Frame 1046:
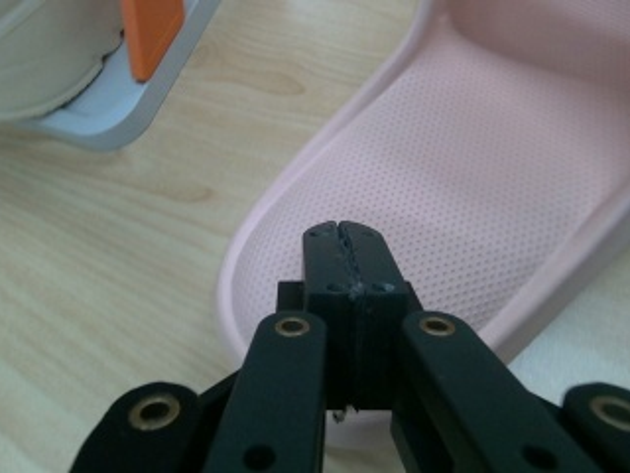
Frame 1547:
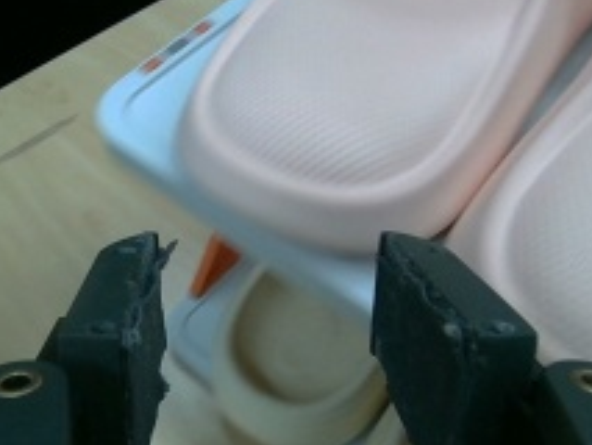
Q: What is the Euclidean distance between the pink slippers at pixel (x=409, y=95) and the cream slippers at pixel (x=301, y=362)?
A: Best guess: 13.9 centimetres.
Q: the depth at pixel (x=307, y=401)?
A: Roughly 27.8 centimetres.
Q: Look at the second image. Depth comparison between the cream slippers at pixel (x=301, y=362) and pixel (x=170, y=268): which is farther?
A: Pixel (x=170, y=268) lies farther out.
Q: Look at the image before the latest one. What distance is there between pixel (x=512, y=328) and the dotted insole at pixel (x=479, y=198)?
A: It's about 4.5 centimetres.
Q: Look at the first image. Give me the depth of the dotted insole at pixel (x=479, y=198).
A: I'd estimate 13.7 centimetres.
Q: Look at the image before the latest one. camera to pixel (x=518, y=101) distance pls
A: I'd estimate 16.1 centimetres.
